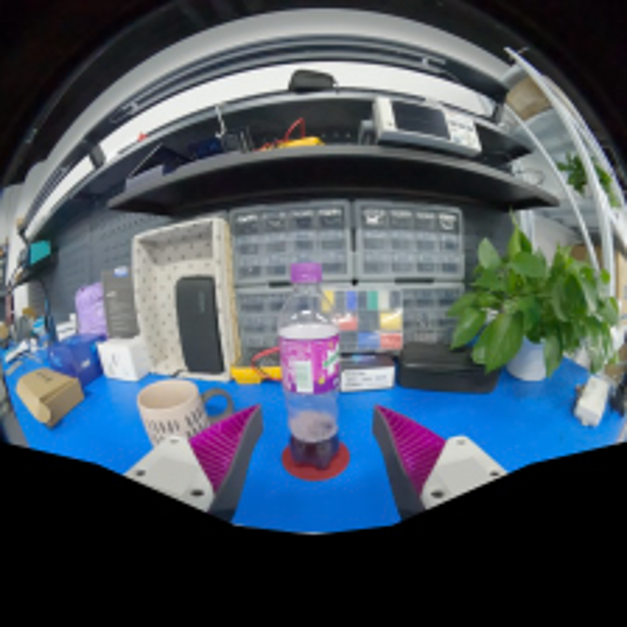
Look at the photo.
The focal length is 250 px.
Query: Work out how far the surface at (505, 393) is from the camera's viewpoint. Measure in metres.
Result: ~0.349 m
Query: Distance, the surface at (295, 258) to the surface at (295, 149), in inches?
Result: ~9.5 in
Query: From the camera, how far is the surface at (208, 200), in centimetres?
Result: ~64.4 cm
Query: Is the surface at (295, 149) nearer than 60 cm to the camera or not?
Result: yes
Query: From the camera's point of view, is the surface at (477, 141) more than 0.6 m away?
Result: no
